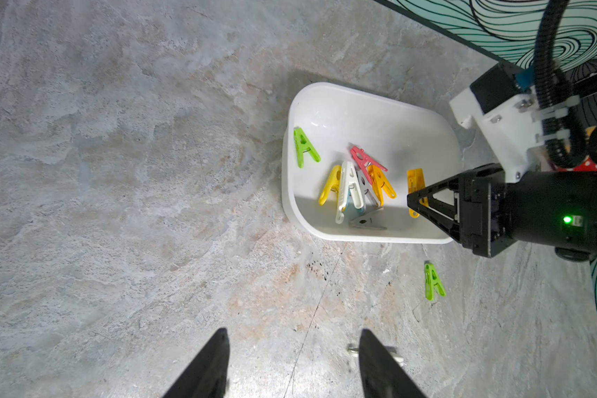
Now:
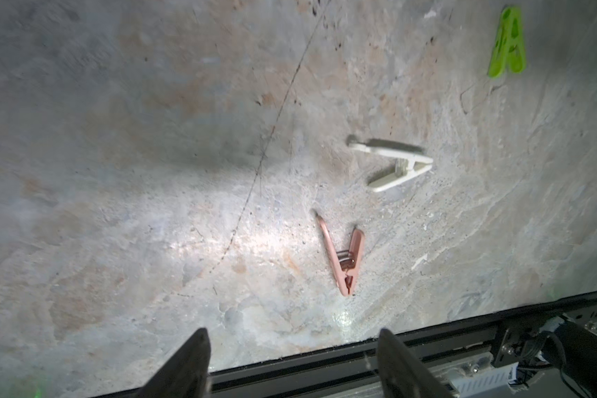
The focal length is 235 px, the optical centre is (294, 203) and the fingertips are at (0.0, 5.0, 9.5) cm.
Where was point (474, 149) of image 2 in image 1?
[430, 344]
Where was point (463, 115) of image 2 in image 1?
[417, 323]
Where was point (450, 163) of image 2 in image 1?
[416, 356]
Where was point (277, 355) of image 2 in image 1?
out of view
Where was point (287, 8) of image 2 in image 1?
[311, 279]
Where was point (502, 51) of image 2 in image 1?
[430, 285]
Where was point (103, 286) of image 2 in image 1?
out of view
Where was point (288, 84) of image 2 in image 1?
[311, 317]
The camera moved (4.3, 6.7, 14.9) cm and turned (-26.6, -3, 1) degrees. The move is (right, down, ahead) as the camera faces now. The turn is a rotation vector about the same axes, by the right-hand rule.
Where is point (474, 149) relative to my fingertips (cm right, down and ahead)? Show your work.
Match in image 1: (430, 344)
Lens distortion: small, but non-square pixels can throw off triangulation
Depth by eye ≈ 22.7 cm
Right of the camera ≈ 17.5 cm
Down from the camera ≈ -5.0 cm
Offset = (right, down, depth) − fingertips = (17.5, -5.0, 22.7) − (0.0, 5.0, 9.5) = (17.5, -10.0, 13.2) cm
Between the fingers? no
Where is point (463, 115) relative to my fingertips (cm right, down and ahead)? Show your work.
Match in image 1: (417, 323)
Lens distortion: small, but non-square pixels can throw off triangulation
Depth by eye ≈ 21.4 cm
Right of the camera ≈ 15.5 cm
Down from the camera ≈ -7.5 cm
Offset = (right, down, depth) − fingertips = (15.5, -7.5, 21.4) − (0.0, 5.0, 9.5) = (15.5, -12.5, 11.9) cm
Between the fingers? no
